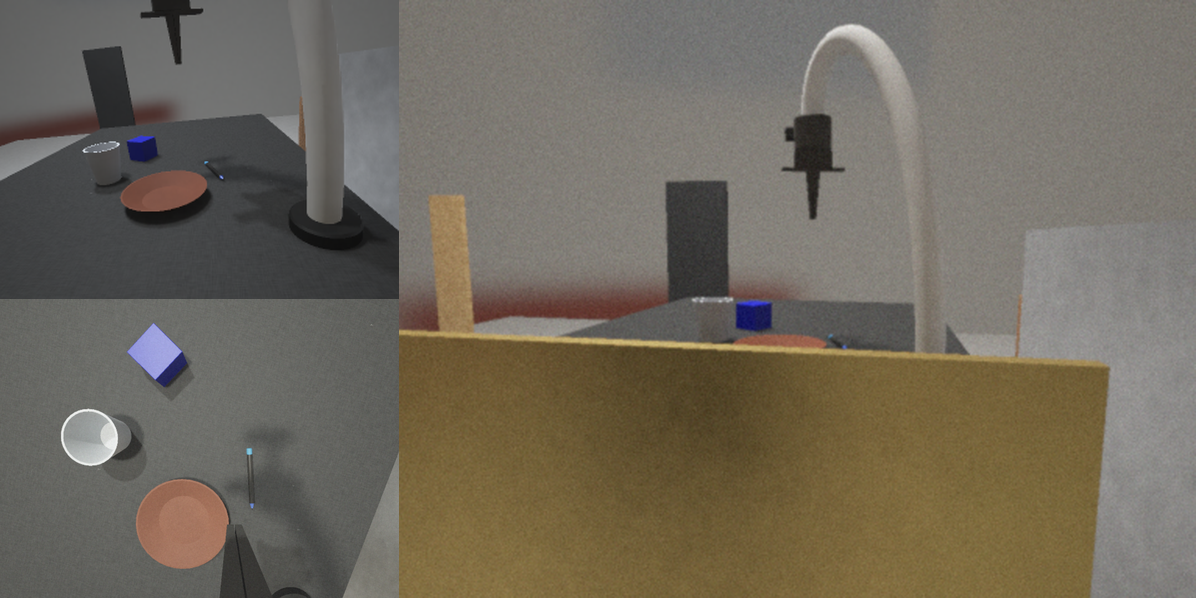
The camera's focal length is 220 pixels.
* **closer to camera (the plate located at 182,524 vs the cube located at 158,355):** the cube
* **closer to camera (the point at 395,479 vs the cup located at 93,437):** the cup located at 93,437
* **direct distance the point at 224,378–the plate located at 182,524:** 26.9cm
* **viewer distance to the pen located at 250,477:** 38.3cm
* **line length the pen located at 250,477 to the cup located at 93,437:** 27.4cm
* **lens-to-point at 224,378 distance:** 38.1cm
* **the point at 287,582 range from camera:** 40.6cm
